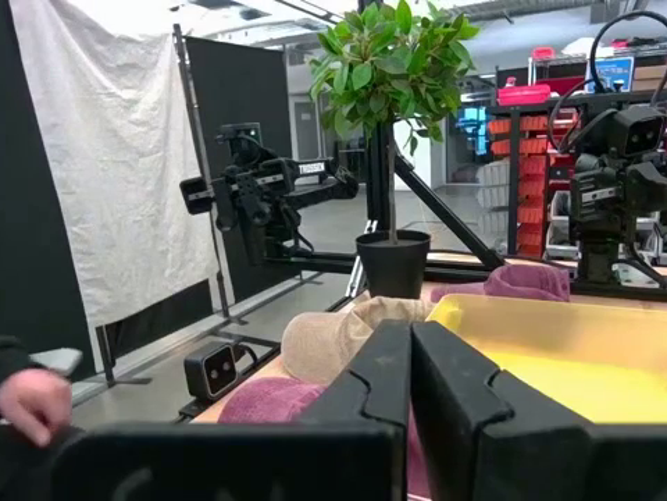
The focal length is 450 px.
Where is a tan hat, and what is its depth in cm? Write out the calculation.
Pixel: (325, 336)
Edges: (285, 368), (390, 298)
Span in the image = √((390 − 285)² + (368 − 298)²) = 126 px
Actual span ≈ 14.8 cm
Distance from the camera = focal length × actual span / span in the image = 450 × 14.8 / 126 = 52.9 cm
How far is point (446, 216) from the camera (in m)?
0.757
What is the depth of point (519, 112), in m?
2.395
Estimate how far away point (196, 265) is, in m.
2.595
